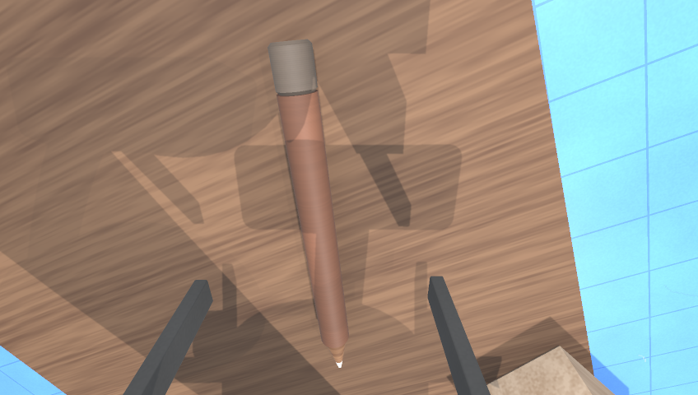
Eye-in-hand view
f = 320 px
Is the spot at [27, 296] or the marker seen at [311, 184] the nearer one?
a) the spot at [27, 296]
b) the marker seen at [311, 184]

b

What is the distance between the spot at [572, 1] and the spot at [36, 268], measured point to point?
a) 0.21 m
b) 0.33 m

a

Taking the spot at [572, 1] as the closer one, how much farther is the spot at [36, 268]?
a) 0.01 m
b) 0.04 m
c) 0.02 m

b

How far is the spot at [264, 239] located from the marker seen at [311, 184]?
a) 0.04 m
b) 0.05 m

a

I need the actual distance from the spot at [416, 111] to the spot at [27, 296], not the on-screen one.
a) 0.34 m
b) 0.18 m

b

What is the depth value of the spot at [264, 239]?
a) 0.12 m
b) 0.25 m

a

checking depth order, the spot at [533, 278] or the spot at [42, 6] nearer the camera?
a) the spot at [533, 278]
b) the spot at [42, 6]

b

